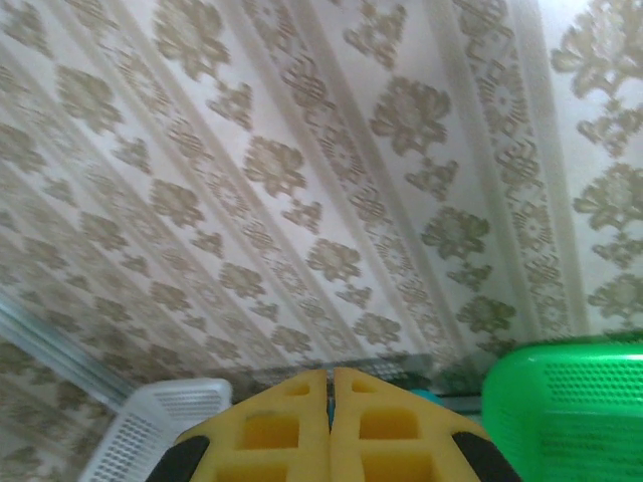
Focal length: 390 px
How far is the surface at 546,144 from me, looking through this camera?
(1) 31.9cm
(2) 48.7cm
1
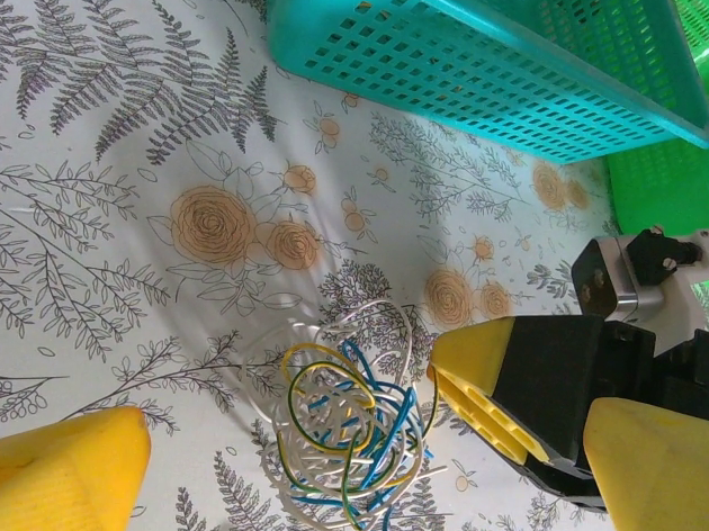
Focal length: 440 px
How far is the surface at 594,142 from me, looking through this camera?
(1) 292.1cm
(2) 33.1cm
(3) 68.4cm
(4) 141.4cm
2
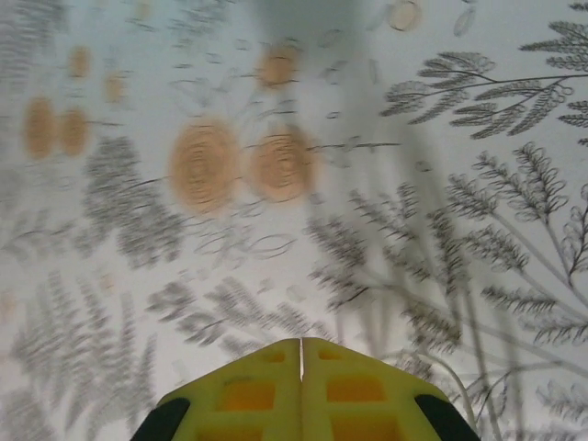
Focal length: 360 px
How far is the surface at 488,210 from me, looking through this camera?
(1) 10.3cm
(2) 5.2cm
1
